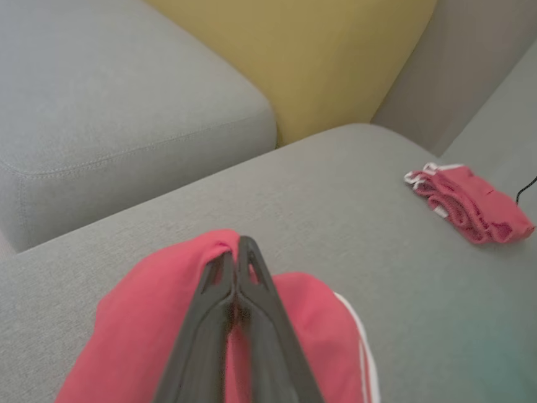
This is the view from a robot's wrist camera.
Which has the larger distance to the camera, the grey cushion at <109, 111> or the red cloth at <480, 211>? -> The grey cushion.
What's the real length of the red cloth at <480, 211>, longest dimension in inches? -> ~6.1 inches.
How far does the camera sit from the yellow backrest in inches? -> ~23.5 inches.
